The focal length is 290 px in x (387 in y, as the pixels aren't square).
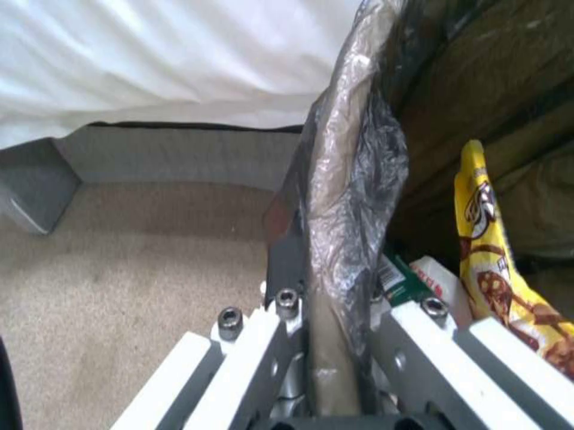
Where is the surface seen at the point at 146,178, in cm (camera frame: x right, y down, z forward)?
(-30.9, -6.8, 63.9)

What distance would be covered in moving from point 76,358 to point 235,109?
407 millimetres

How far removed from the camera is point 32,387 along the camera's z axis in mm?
454

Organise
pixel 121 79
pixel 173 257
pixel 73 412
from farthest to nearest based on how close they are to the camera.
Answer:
pixel 173 257
pixel 73 412
pixel 121 79

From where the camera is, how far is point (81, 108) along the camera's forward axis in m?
0.378

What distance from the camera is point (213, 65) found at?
320 millimetres

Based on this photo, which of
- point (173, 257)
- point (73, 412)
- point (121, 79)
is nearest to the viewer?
point (121, 79)

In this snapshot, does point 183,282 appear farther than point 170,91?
Yes

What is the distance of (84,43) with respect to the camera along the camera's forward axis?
12.46 inches

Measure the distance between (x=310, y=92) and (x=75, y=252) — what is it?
516 mm

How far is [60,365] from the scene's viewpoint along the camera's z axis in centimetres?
46.8

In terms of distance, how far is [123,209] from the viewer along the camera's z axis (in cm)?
61.2

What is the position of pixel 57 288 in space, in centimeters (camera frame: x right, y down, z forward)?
(-41.9, 9.4, 52.9)

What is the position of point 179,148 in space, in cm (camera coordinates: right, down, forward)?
(-21.4, -10.7, 58.4)

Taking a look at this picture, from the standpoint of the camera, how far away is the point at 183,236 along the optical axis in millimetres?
589

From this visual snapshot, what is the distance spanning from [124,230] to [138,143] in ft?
0.443

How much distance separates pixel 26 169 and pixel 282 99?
47.6 centimetres

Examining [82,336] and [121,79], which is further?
[82,336]

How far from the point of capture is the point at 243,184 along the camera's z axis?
0.637 meters

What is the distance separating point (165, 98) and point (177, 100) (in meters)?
0.013

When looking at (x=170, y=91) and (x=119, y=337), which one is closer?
(x=170, y=91)

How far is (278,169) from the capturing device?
0.588 metres

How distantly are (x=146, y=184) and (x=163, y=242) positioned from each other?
133mm
